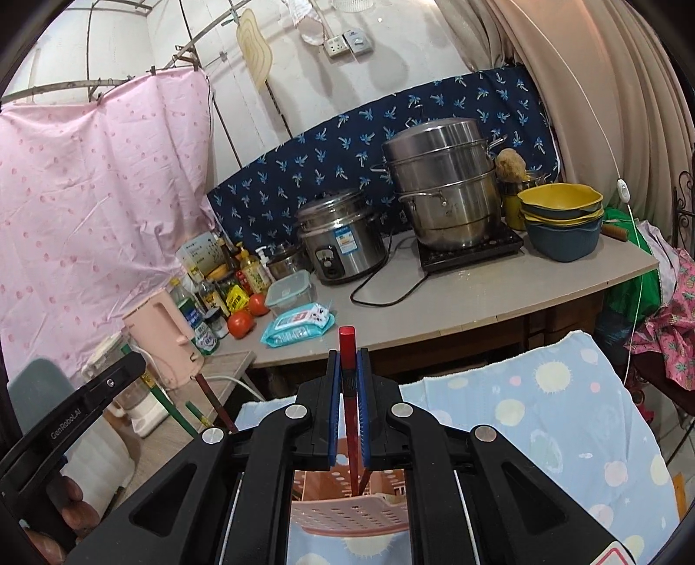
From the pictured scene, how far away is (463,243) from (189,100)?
125.5 centimetres

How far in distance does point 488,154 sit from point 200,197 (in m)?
1.129

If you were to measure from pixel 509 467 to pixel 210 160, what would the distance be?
141.2cm

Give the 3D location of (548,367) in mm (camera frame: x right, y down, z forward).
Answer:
(312, 117, 324)

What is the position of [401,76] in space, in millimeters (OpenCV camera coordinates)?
(206, -849, 793)

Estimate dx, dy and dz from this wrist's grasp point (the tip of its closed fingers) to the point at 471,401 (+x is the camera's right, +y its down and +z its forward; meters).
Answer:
(0.180, 0.124, 0.215)

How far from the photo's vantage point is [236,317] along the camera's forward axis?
777 mm

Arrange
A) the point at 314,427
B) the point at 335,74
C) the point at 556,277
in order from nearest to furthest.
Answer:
1. the point at 314,427
2. the point at 556,277
3. the point at 335,74

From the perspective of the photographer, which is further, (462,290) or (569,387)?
(462,290)

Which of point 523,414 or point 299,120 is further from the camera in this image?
point 299,120

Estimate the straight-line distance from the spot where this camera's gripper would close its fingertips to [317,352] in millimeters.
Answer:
464

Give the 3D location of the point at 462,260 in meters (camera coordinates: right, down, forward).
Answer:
(0.282, -0.079, 0.629)

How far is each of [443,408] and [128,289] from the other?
3.031 feet

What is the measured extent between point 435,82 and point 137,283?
1230 mm

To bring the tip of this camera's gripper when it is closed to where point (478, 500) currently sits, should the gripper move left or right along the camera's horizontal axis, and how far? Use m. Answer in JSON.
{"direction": "right", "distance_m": 0.030}

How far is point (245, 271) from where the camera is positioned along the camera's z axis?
98.6cm

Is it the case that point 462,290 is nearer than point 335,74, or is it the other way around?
point 462,290

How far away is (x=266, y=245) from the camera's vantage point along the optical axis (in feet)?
3.861

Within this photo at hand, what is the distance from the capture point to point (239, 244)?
960 mm

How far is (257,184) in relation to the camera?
1.012m

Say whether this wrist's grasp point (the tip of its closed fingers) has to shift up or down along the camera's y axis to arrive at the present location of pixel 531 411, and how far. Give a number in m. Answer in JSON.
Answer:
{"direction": "down", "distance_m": 0.127}

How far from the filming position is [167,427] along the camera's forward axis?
44.7 centimetres

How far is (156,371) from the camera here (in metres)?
0.555

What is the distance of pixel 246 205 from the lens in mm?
1077

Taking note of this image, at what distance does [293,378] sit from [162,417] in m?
0.414

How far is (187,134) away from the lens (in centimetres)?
86.6

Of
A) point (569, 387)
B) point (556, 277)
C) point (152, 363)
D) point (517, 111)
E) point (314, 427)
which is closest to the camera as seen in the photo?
point (314, 427)
